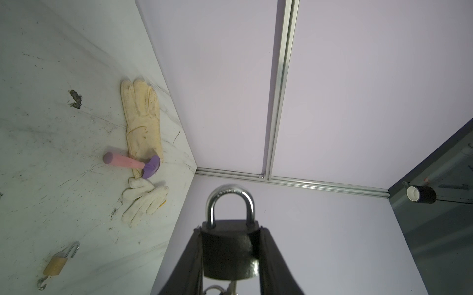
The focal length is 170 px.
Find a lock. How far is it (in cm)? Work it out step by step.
Position in the image: (230, 238)
Endpoints: (201, 232), (259, 232)
Span in pixels = 259 - 201 = 58 px
Real span ≈ 3.2 cm
Depth = focal length × real span / span in pixels = 170 × 3.2 / 58 = 9.4 cm
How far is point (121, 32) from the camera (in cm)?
38.8
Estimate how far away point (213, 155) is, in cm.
85.0
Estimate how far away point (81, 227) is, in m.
0.333
